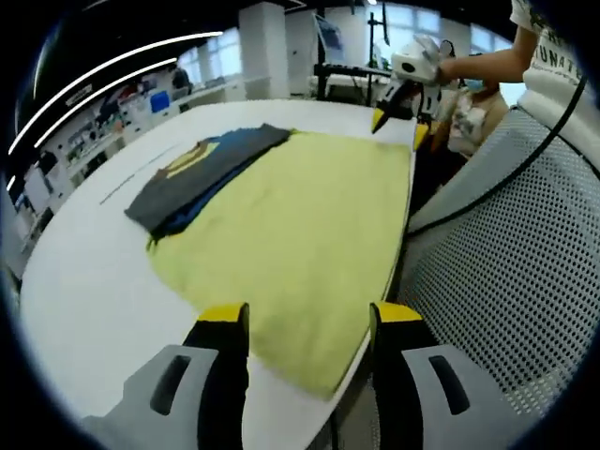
Prompt: Give the depth of point (415, 275) relative to the camera.
1) 25.7 centimetres
2) 15.5 centimetres
3) 42.7 centimetres
4) 9.3 centimetres
Response: 2

Prompt: Estimate the camera's range to point (288, 210).
1) 14.0 centimetres
2) 22.7 centimetres
Response: 2

Prompt: Estimate how far from the lens point (392, 251) is.
1) 3.8 centimetres
2) 38.0 centimetres
3) 8.2 centimetres
4) 17.6 centimetres
Response: 4

Prompt: distance from camera to point (357, 55)?
1) 289.8 centimetres
2) 143.0 centimetres
3) 587.1 centimetres
Response: 1

Prompt: Tell me how far into the scene point (281, 340) sits, measured from the camera.
1) 5.9 centimetres
2) 12.6 centimetres
Response: 2

Prompt: How far is point (210, 262) from me, looking through this camera?
1) 154.3 centimetres
2) 37.0 centimetres
3) 18.1 centimetres
4) 75.5 centimetres
Response: 3

Prompt: Compute the depth of point (290, 231) in camera coordinates.
1) 9.9 centimetres
2) 20.4 centimetres
Response: 2

Prompt: How far apart, point to point, are point (210, 262) and point (357, 55)?
1) 1035.2 centimetres
2) 448.7 centimetres
3) 681.6 centimetres
4) 1572.3 centimetres
Response: 2

